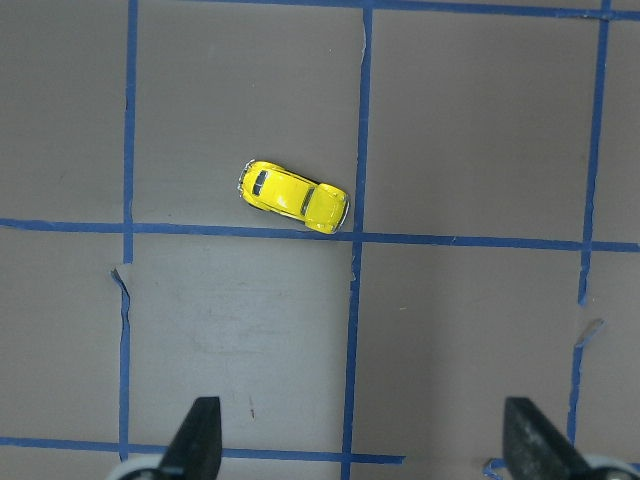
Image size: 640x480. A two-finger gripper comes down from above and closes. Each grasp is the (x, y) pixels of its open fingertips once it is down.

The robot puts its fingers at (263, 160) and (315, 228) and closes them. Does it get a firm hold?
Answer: No

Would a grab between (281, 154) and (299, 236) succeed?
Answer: Yes

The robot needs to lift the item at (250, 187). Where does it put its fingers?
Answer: [[282, 224], [304, 167]]

